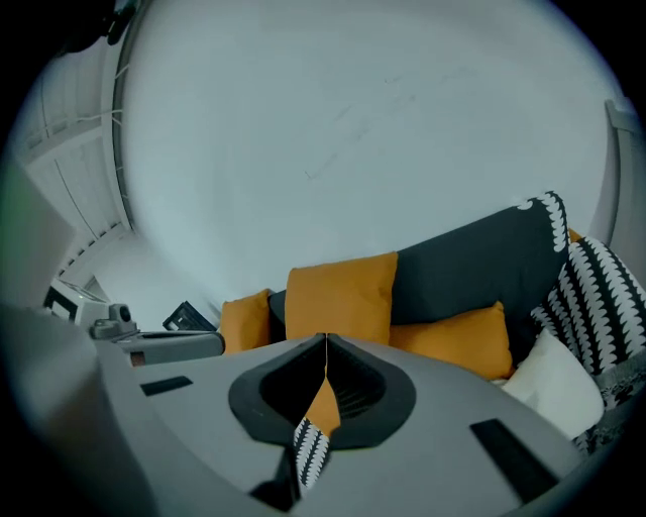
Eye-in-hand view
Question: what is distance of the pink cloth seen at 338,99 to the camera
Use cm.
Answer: no pink cloth in this image

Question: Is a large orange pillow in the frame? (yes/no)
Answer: yes

